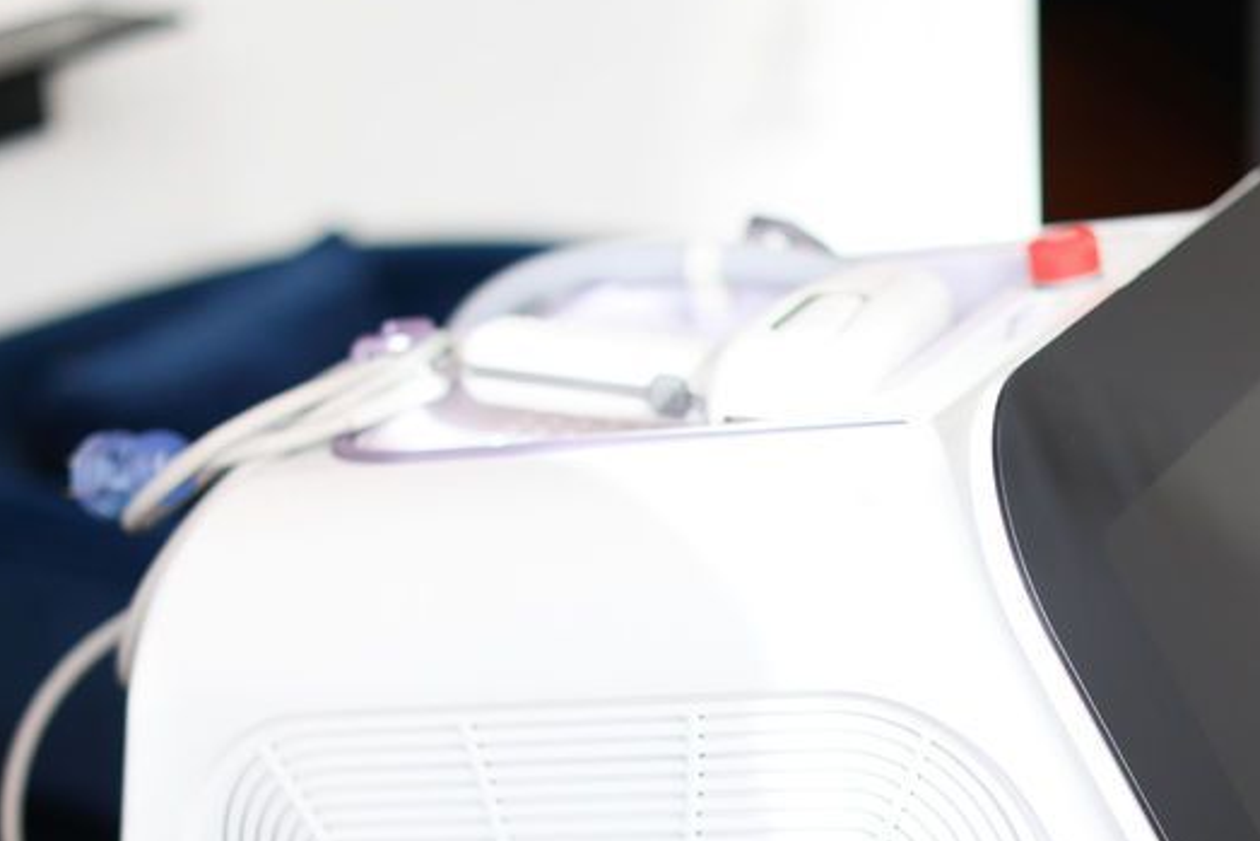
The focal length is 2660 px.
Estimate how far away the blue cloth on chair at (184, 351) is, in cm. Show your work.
Edge pixels: (21, 420), (384, 289)
Physical size ≈ 29.4 cm
Apparent size = sqrt((384 - 21)^2 + (420 - 289)^2) = 386 px
Depth = focal length * physical size / apparent size = 2660 * 29.4 / 386 = 202.6 cm
